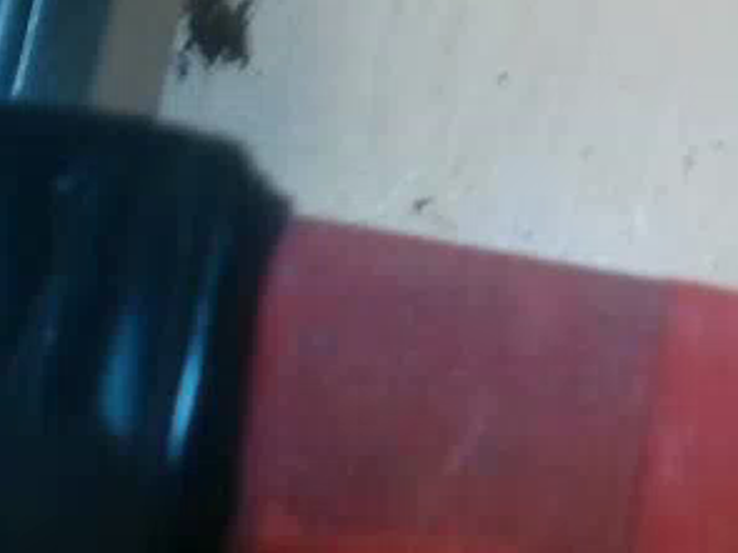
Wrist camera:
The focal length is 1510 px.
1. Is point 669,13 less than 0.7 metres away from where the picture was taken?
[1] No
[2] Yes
[2]
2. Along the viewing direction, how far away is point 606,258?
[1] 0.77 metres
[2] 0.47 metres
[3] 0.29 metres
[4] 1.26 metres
[3]
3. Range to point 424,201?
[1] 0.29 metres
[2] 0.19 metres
[1]
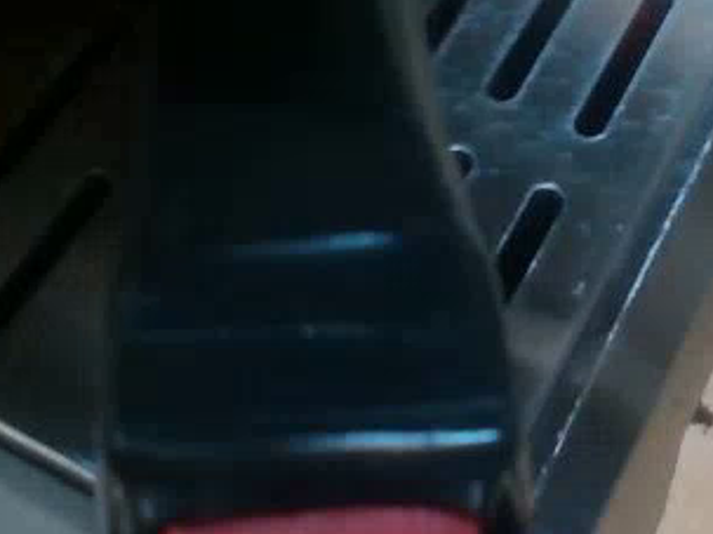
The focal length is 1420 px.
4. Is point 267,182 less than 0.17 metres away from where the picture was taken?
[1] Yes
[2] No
[1]
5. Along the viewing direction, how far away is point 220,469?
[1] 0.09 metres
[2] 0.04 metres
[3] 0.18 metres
[1]
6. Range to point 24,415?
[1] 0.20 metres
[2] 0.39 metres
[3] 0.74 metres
[1]
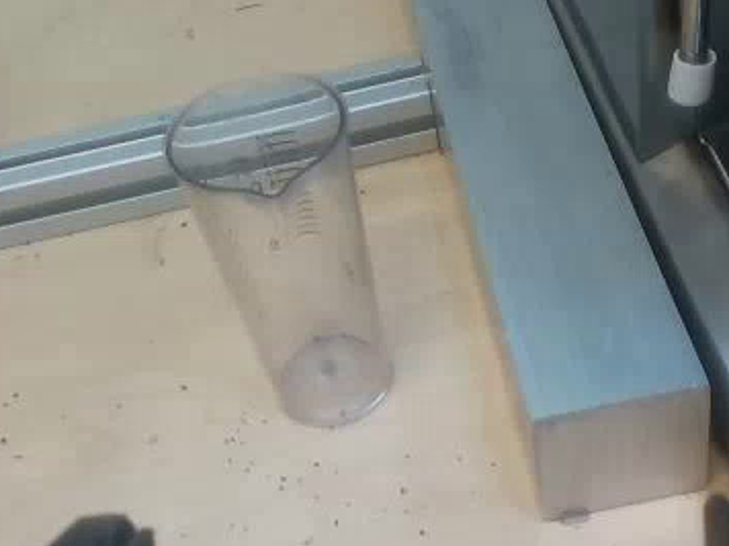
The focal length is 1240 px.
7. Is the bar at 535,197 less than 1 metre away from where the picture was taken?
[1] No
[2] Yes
[2]
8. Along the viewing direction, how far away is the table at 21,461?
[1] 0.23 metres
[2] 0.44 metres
[2]
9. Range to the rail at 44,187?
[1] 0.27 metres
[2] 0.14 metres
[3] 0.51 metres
[3]
